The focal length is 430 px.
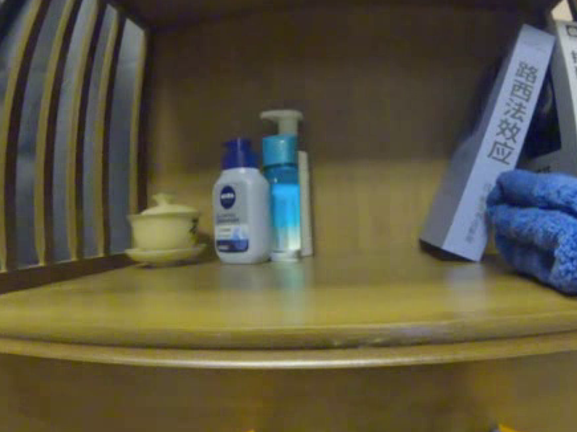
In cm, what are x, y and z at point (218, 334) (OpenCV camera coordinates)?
(-2.6, 4.8, 15.0)

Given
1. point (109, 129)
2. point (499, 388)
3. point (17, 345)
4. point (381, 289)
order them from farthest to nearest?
point (109, 129) > point (381, 289) > point (17, 345) > point (499, 388)

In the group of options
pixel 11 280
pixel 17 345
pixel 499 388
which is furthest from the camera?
pixel 11 280

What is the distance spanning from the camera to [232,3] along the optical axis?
497mm

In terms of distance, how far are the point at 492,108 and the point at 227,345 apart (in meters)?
0.308

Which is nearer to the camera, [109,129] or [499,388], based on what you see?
[499,388]

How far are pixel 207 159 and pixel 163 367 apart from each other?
1.355 ft

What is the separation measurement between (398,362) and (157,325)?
0.307ft

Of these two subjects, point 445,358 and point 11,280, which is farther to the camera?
point 11,280

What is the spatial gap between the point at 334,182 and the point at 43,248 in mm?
322

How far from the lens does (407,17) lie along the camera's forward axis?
502 mm

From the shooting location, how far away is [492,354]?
0.410 ft

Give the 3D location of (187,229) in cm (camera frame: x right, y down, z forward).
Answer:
(-10.4, 1.4, 44.1)

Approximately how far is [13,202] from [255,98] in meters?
0.319

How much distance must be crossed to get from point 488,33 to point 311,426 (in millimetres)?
563

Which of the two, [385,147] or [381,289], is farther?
[385,147]

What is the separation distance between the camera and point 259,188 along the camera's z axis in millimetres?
420

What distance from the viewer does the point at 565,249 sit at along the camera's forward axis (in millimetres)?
157

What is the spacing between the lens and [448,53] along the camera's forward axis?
1.609 feet

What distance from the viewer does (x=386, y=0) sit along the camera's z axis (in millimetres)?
494

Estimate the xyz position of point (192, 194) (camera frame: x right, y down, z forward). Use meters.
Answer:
(-0.118, -0.033, 0.527)

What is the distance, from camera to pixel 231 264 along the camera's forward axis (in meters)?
0.414

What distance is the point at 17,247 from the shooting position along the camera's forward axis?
0.309m
